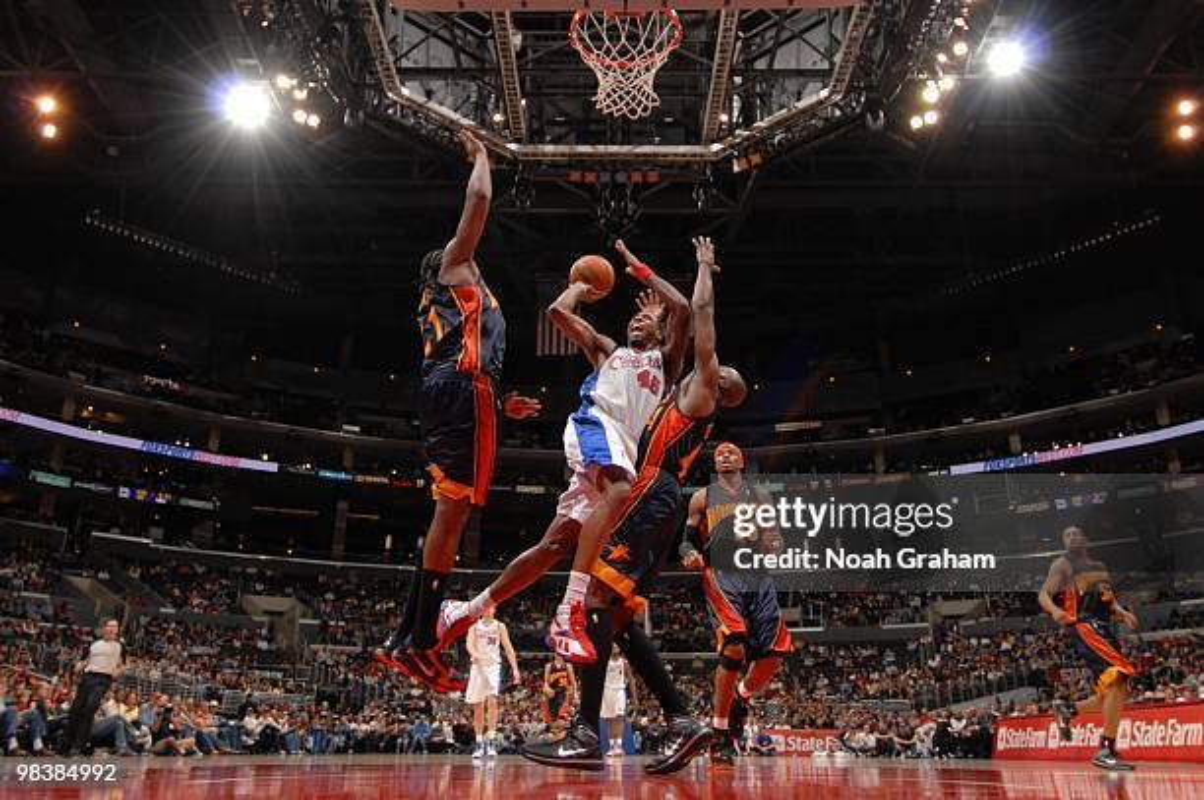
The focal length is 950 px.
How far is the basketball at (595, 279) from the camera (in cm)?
464.5
